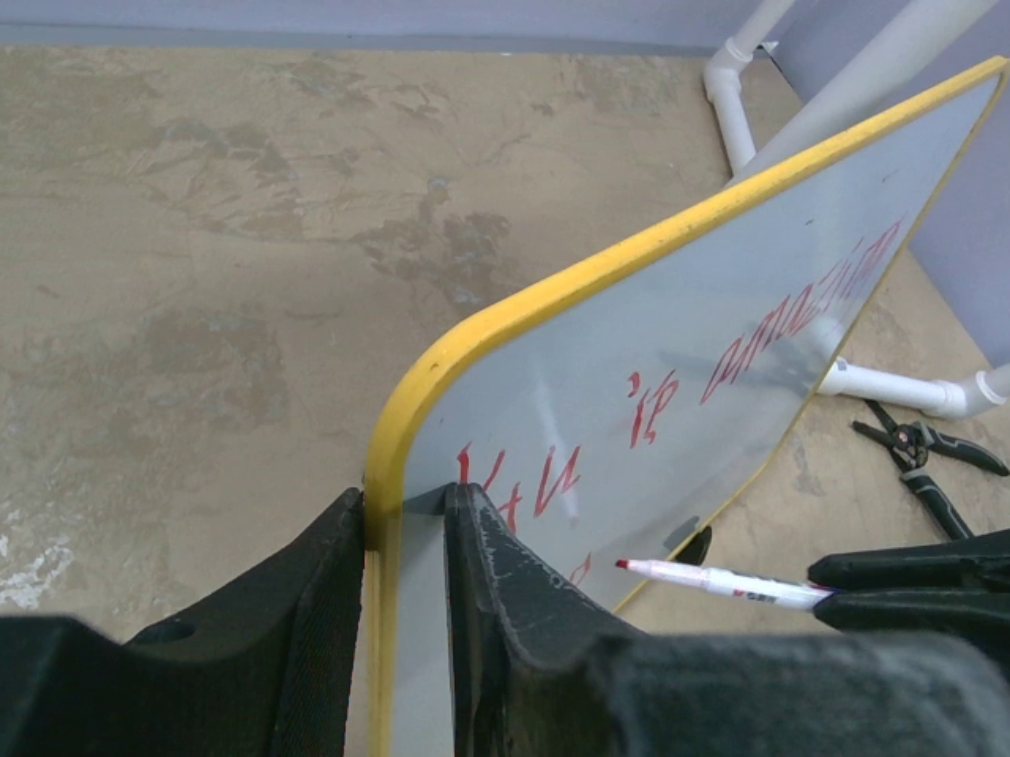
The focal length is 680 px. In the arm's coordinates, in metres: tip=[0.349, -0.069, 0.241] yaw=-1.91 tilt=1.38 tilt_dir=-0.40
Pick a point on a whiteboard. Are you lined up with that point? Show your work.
Whiteboard: at (605, 401)
Where the gripper would land if it went straight down: (414, 495)
Offset right in the picture: about 0.053 m
Offset up in the picture: about 0.035 m
Picture right, in the arm's axes = (cos(yaw), sin(yaw)) = (cos(-1.91), sin(-1.91)) = (-0.333, -0.943)
Picture up, in the arm's axes = (-sin(yaw), cos(yaw)) = (0.943, -0.333)
Move = offset right * picture right + offset up * picture up = 0.053 * (-0.333, -0.943) + 0.035 * (0.943, -0.333) = (0.015, -0.062) m
New position = tip + move = (0.349, -0.069) + (0.015, -0.062) = (0.364, -0.131) m
Distance to move = sqrt(0.015^2 + (-0.062)^2) = 0.064 m
Lined up (within 0.02 m)? 0.064 >= 0.02, so no
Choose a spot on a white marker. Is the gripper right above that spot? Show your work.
White marker: at (712, 579)
Where the gripper would land if it went straight down: (414, 495)
Offset right in the picture: about 0.138 m
Offset up in the picture: about 0.011 m, ignoring height (the point only appears below the landing spot because of the viewpoint)
Picture right, in the arm's axes = (cos(yaw), sin(yaw)) = (cos(-1.91), sin(-1.91)) = (-0.333, -0.943)
Picture up, in the arm's axes = (-sin(yaw), cos(yaw)) = (0.943, -0.333)
Move = offset right * picture right + offset up * picture up = 0.138 * (-0.333, -0.943) + 0.011 * (0.943, -0.333) = (-0.036, -0.134) m
New position = tip + move = (0.349, -0.069) + (-0.036, -0.134) = (0.313, -0.203) m
Distance to move = sqrt((-0.036)^2 + (-0.134)^2) = 0.139 m
Lined up (within 0.02 m)? 0.139 >= 0.02, so no
